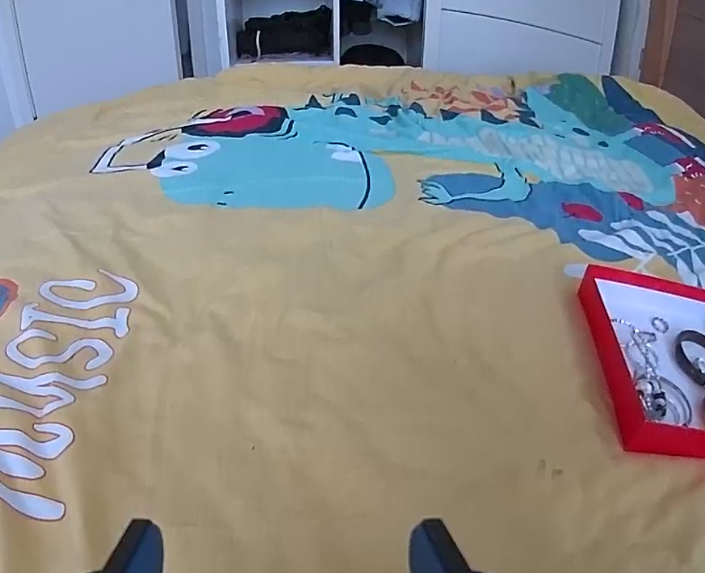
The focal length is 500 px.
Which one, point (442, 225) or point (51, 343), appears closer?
point (51, 343)

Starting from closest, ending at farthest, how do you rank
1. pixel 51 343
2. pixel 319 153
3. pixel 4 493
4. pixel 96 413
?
pixel 4 493 < pixel 96 413 < pixel 51 343 < pixel 319 153

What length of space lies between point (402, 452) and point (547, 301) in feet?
0.80

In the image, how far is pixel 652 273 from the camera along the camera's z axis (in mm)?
536

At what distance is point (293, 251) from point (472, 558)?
1.141 feet

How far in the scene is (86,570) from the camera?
0.727 ft

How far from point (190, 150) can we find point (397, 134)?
1.139 ft

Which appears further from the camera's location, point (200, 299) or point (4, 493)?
point (200, 299)

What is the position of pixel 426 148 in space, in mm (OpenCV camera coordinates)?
(123, -228, 784)

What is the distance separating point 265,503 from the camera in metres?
0.28

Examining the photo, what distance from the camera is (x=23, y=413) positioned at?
30.8 centimetres

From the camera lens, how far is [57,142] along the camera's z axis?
2.851 feet

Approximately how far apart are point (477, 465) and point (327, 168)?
492mm

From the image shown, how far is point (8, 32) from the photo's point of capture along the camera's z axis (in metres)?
1.73

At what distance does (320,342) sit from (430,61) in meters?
1.47

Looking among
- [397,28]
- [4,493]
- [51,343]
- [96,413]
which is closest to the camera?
[4,493]

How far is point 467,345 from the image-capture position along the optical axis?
0.42m

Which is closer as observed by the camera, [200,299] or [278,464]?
[278,464]

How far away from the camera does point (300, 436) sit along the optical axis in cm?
32.6

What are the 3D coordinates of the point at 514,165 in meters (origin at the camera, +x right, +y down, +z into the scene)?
(0.262, -0.204, 0.760)

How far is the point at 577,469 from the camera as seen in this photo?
0.32 metres

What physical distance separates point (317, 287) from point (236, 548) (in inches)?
10.46

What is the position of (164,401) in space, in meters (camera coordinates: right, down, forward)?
(-0.140, 0.083, 0.343)
